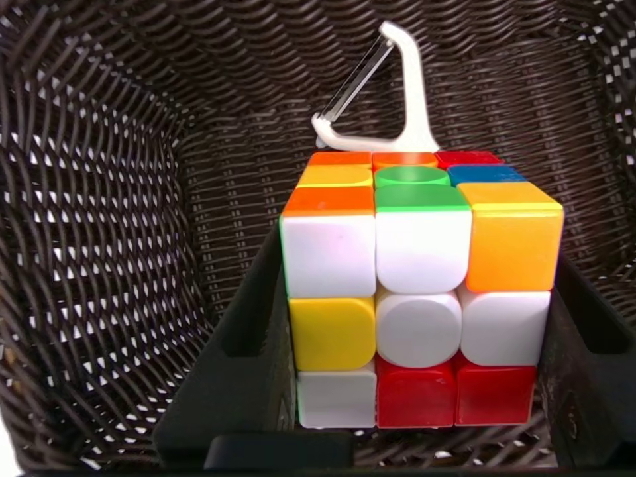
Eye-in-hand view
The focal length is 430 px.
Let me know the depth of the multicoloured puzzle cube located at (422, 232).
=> 3.6 inches.
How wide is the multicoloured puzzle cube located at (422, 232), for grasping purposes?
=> 2.4 inches.
